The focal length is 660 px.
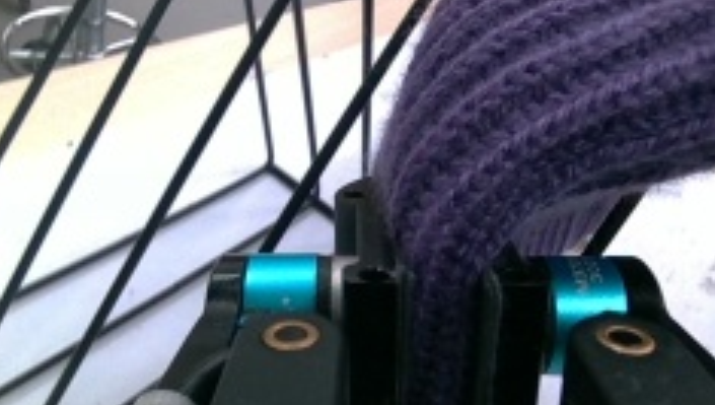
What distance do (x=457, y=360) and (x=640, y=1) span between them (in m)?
0.051

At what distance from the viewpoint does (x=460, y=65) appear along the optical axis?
88mm

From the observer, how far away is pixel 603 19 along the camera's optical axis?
0.265ft

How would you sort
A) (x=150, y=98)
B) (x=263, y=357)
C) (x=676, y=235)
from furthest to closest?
(x=676, y=235) → (x=150, y=98) → (x=263, y=357)

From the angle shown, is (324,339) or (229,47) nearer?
(324,339)

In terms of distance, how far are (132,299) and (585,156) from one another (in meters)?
0.222

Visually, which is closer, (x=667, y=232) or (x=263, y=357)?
(x=263, y=357)

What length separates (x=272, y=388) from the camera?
6.4cm

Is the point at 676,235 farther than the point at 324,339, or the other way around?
the point at 676,235

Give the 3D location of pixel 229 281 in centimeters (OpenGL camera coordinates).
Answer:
(-1.7, -1.1, -8.9)

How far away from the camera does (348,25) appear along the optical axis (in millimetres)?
525

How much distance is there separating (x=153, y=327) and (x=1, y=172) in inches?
4.26

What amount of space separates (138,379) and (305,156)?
17.0 cm

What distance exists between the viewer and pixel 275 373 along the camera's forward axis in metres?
0.066

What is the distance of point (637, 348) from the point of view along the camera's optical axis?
0.071 metres

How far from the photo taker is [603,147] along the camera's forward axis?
8.1cm

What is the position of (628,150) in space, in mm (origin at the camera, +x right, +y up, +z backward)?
(33, 6, -81)

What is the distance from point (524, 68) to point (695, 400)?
43mm

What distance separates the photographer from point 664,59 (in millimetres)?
77

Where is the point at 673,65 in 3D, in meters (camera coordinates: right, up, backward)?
(0.037, 0.016, -0.077)

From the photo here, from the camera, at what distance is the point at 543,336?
8.3 centimetres

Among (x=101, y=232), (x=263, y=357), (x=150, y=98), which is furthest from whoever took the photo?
(x=150, y=98)

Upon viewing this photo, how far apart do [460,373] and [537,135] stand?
3.3cm
